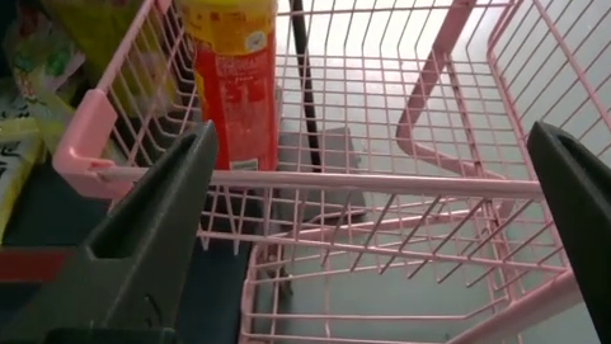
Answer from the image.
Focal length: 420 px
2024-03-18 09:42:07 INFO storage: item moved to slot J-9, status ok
Tell me the distance from the viewpoint to the spot at pixel x=377, y=292. Use mm. A rough figure will do. Digits only.
944

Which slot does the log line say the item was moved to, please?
The item was moved to slot J-9.

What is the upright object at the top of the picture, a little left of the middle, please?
It is a red cylindrical container with a yellow upper part.

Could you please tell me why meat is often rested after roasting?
Resting helps the meat keep more of its juices when it is sliced.

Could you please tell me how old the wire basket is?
I'm afraid the photo can't show how old the basket is.

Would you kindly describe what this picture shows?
The picture shows a pink wire basket holding a red and yellow cylindrical container, with some shiny packets on the left and dark gripper fingers at both sides.

